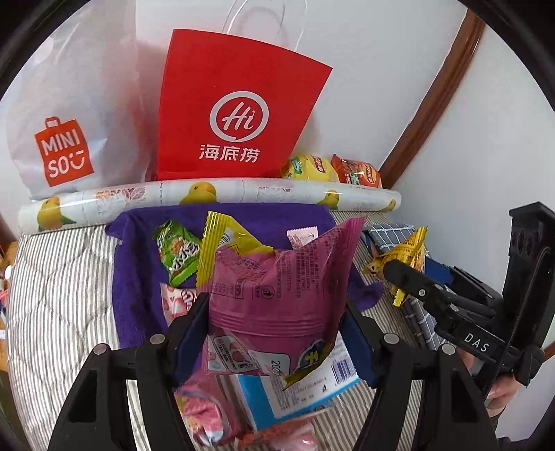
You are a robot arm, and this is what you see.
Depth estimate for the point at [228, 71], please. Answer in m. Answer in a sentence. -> The estimated depth of the point at [228, 71] from the camera is 0.195 meters.
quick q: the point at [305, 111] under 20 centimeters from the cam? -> No
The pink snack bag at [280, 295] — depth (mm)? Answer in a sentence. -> From where the picture was taken, the pink snack bag at [280, 295] is about 88 millimeters away.
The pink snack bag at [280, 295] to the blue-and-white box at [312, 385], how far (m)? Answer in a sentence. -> Between the pink snack bag at [280, 295] and the blue-and-white box at [312, 385], the distance is 0.152 meters.
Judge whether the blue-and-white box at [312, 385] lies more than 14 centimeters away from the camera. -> Yes
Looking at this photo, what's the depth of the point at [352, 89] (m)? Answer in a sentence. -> From the viewpoint of this photo, the point at [352, 89] is 0.385 meters away.
